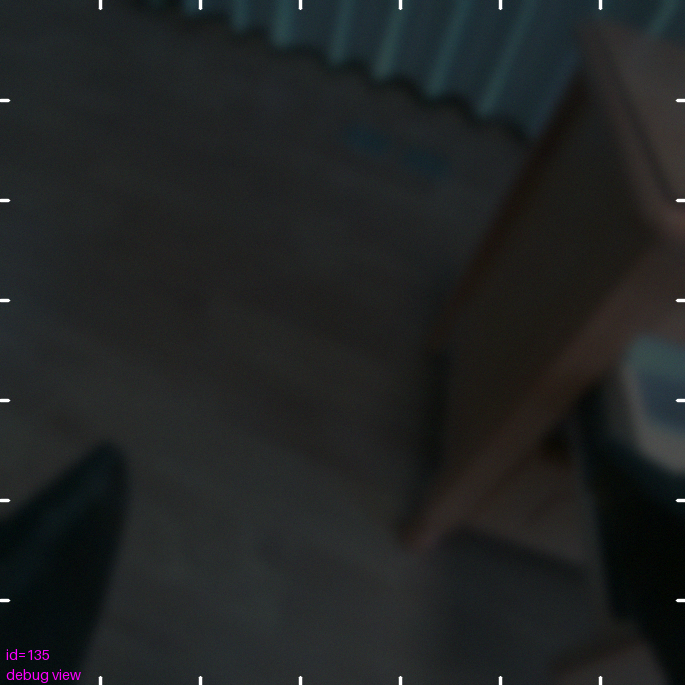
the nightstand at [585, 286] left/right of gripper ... right
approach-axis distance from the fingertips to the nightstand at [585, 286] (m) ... 0.30
